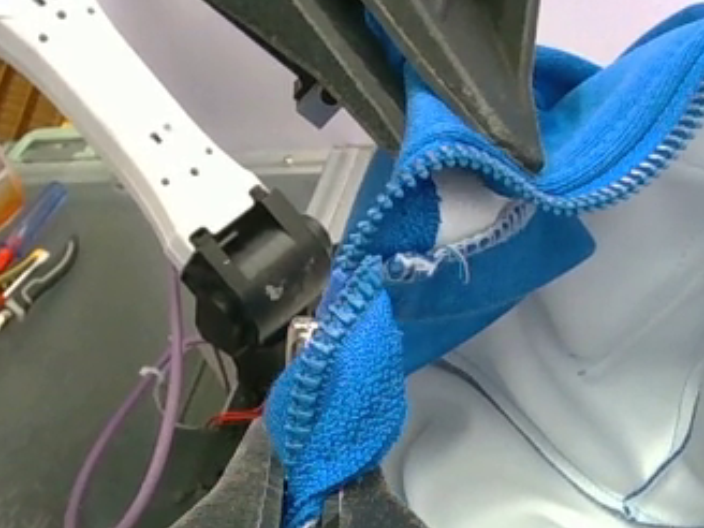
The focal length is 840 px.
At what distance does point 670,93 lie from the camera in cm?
13.9

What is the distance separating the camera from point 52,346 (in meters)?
0.698

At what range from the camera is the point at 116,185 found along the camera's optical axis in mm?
864

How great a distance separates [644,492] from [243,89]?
552 mm

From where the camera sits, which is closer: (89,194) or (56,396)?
(56,396)

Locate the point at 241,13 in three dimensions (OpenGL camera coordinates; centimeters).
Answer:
(-2.2, 5.0, -17.4)

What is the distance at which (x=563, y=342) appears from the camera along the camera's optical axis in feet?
1.131

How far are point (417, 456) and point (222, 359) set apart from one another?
257mm

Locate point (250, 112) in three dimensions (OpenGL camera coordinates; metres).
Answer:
(-0.098, 0.144, -0.824)

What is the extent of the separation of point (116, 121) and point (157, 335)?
0.742 ft

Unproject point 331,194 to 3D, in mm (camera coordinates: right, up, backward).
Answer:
(-19, 62, -775)

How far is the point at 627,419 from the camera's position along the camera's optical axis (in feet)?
1.223

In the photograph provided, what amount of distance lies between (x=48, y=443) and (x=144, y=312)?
0.451ft

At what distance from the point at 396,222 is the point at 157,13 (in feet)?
2.292

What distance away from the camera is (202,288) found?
1.699 feet

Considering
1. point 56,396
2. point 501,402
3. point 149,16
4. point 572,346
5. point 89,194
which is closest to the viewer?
point 572,346

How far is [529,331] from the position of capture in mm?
347

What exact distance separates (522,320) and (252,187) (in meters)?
0.229

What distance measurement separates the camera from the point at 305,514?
0.104 meters

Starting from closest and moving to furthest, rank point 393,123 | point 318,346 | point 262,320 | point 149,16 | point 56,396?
point 318,346 → point 393,123 → point 262,320 → point 56,396 → point 149,16

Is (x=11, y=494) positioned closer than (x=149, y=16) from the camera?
Yes

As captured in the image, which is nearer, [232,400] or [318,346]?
[318,346]

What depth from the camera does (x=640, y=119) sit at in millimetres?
141
